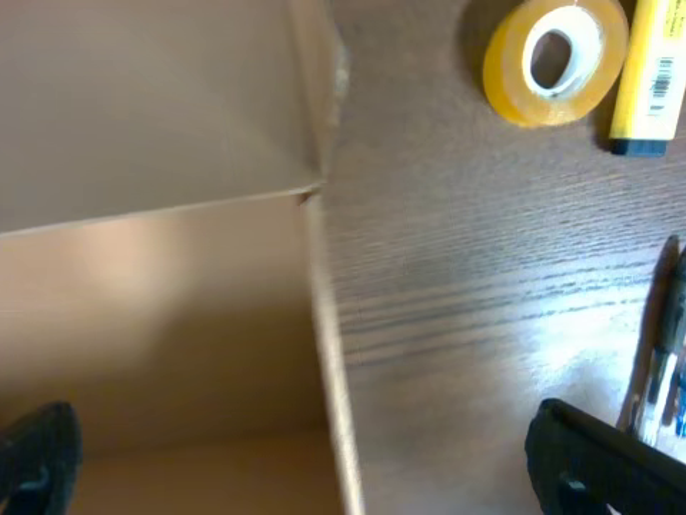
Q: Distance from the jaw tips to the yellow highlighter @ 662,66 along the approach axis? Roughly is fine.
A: 15cm.
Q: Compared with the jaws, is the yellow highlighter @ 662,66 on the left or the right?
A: Right.
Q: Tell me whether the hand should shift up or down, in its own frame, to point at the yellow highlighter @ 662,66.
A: Up.
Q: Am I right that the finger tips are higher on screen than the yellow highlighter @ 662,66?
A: No.
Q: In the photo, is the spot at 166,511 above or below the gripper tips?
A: Below.
